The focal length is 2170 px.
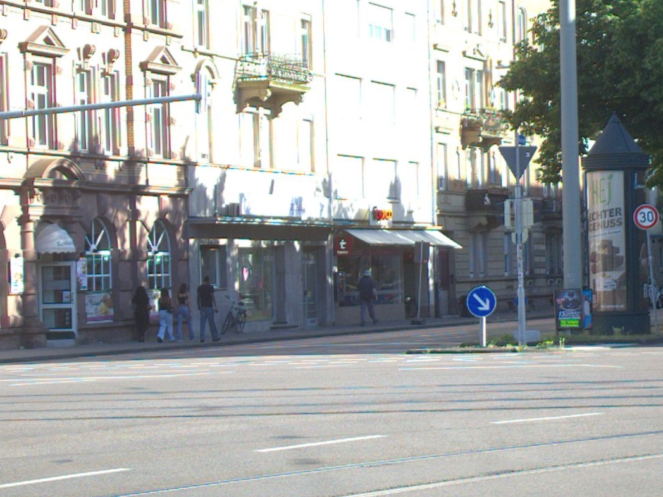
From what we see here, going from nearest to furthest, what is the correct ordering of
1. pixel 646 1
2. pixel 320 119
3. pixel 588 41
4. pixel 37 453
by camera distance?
pixel 37 453, pixel 588 41, pixel 646 1, pixel 320 119

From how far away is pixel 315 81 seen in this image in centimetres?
7062

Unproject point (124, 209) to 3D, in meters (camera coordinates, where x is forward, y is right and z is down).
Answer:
(61.11, -5.82, -1.08)

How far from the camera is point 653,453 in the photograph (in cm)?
1629

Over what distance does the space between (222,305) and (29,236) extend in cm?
741

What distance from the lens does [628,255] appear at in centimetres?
5279

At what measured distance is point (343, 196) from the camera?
72743 mm

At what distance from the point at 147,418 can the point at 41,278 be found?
3565cm

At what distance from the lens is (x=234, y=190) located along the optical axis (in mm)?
67058

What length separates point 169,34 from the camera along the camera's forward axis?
63.7 metres

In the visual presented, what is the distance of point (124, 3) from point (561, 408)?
42.3 metres

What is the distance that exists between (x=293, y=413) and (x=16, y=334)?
34575 millimetres

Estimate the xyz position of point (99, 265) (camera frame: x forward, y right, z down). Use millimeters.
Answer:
(59502, -6354, 473)

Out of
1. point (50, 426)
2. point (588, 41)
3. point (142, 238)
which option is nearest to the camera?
point (50, 426)

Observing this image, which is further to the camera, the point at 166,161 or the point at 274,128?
the point at 274,128

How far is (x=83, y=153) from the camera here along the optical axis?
58.4 meters

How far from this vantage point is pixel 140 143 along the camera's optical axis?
6235 centimetres

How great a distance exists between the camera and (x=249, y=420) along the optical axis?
824 inches

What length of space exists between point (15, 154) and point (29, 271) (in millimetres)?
3073

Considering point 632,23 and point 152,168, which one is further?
point 152,168

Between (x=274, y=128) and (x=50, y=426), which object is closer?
(x=50, y=426)

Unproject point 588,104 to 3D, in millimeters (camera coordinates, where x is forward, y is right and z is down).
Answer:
(49609, 5883, -3287)

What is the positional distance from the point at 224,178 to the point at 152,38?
230 inches
